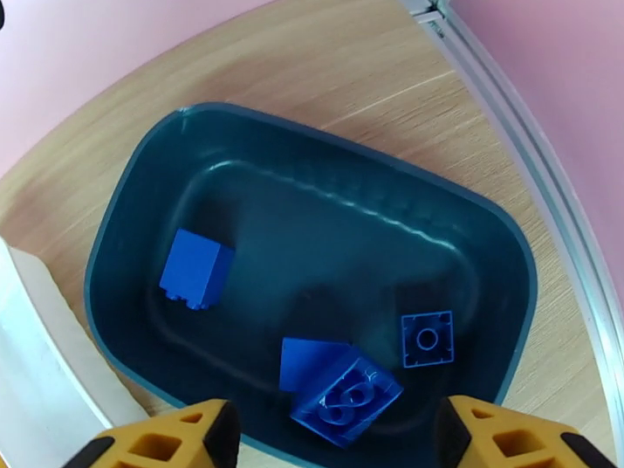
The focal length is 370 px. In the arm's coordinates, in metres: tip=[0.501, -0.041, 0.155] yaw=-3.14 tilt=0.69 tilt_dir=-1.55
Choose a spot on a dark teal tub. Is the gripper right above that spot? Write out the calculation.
Dark teal tub: pixel (337, 232)
Going straight down, the gripper lands at: (339, 371)
Error right in the image ≈ -0.001 m
Error up in the image ≈ 0.082 m
Image right, in the arm's axes = (cos(yaw), sin(yaw)) = (cos(-3.14), sin(-3.14)) = (-1.000, -0.002)
Image up, in the arm's axes = (-sin(yaw), cos(yaw)) = (0.002, -1.000)
Move = error right · image right + error up · image up = -0.001 · (-1.000, -0.002) + 0.082 · (0.002, -1.000) = (0.001, -0.082) m
New position = tip + move = (0.501, -0.041) + (0.001, -0.082) = (0.502, -0.123) m
Length of the move = √(0.001² + (-0.082)²) = 0.082 m
Lined up (within 0.02 m)? 0.082 ≥ 0.02, so no
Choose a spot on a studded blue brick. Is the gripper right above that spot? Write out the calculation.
Studded blue brick: pixel (348, 395)
Going straight down, the gripper lands at: (339, 371)
Error right in the image ≈ 0.004 m
Error up in the image ≈ -0.014 m
Image right, in the arm's axes = (cos(yaw), sin(yaw)) = (cos(-3.14), sin(-3.14)) = (-1.000, -0.002)
Image up, in the arm's axes = (-sin(yaw), cos(yaw)) = (0.002, -1.000)
Move = error right · image right + error up · image up = 0.004 · (-1.000, -0.002) + (-0.014) · (0.002, -1.000) = (-0.004, 0.014) m
New position = tip + move = (0.501, -0.041) + (-0.004, 0.014) = (0.497, -0.027) m
Length of the move = √((-0.004)² + 0.014²) = 0.015 m
Lined up (within 0.02 m)? 0.015 < 0.02, so yes
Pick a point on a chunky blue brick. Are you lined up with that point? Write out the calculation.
Chunky blue brick: pixel (197, 270)
Going straight down, the gripper lands at: (339, 371)
Error right in the image ≈ -0.084 m
Error up in the image ≈ 0.054 m
Image right, in the arm's axes = (cos(yaw), sin(yaw)) = (cos(-3.14), sin(-3.14)) = (-1.000, -0.002)
Image up, in the arm's axes = (-sin(yaw), cos(yaw)) = (0.002, -1.000)
Move = error right · image right + error up · image up = -0.084 · (-1.000, -0.002) + 0.054 · (0.002, -1.000) = (0.084, -0.054) m
New position = tip + move = (0.501, -0.041) + (0.084, -0.054) = (0.585, -0.095) m
Length of the move = √(0.084² + (-0.054)²) = 0.100 m
Lined up (within 0.02 m)? 0.100 ≥ 0.02, so no
